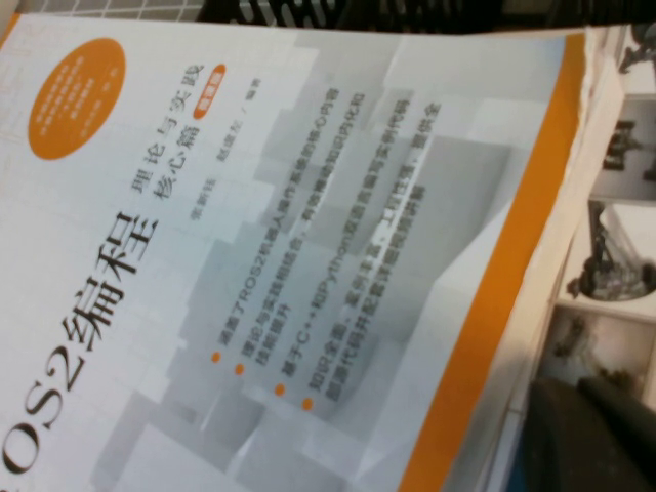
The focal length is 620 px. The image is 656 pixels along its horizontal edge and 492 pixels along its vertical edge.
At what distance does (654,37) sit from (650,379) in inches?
3.16

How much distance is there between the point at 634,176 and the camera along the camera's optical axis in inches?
5.47

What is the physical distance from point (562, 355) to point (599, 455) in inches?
1.92

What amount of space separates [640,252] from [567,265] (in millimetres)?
15

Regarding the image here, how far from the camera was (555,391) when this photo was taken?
0.354 ft

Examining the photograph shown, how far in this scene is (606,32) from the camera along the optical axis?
0.155 m

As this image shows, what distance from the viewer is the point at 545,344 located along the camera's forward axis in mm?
136

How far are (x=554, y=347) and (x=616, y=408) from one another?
3.4 cm

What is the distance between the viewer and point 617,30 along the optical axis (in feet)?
0.503

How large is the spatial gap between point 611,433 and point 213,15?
0.858ft

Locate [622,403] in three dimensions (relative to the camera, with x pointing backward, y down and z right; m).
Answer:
(-0.103, 0.024, 0.049)

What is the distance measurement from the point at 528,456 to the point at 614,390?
2.0 centimetres

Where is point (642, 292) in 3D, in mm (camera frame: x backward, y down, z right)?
(-131, 7, 66)

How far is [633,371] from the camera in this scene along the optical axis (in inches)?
4.98

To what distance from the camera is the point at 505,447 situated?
5.24 inches

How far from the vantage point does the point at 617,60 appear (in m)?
0.150

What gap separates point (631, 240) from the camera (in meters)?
0.135

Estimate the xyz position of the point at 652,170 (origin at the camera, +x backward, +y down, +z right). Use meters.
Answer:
(-0.137, -0.019, 0.071)
